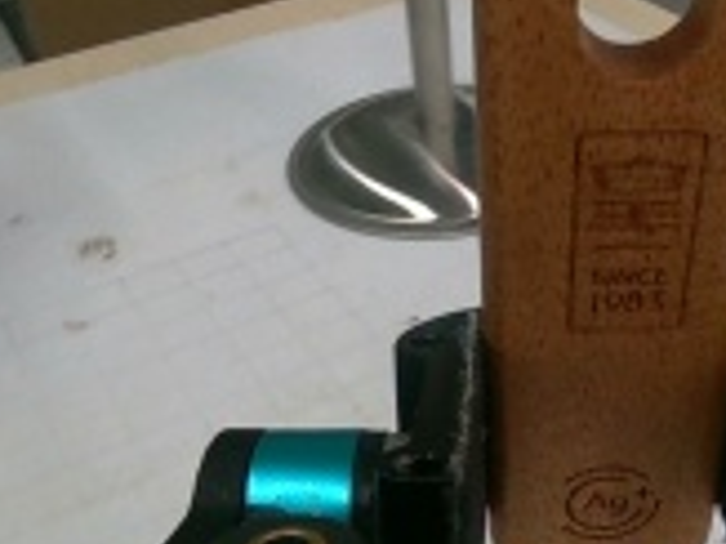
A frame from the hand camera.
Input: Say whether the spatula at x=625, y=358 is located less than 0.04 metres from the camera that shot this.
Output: no
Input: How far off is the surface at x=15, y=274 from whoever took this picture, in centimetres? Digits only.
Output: 44.5
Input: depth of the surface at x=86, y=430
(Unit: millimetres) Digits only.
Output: 357
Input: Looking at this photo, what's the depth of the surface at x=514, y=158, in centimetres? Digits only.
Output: 8.1
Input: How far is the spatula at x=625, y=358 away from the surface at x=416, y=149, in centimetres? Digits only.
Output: 39.9
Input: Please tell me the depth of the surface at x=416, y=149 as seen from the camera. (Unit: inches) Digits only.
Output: 18.9
